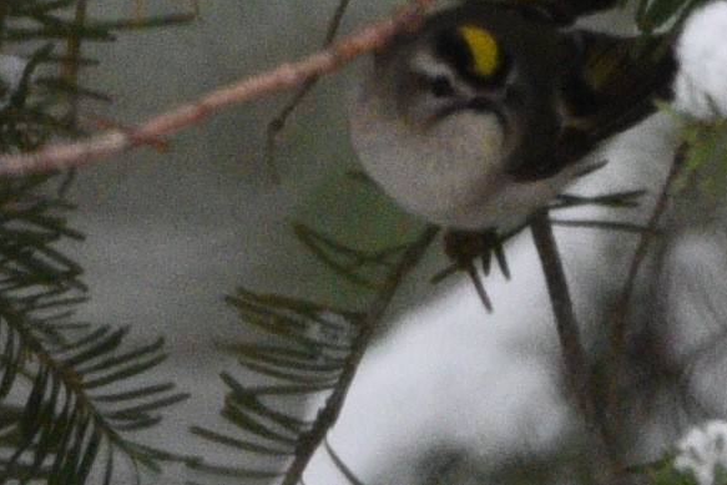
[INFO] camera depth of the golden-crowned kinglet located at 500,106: 18.9 in
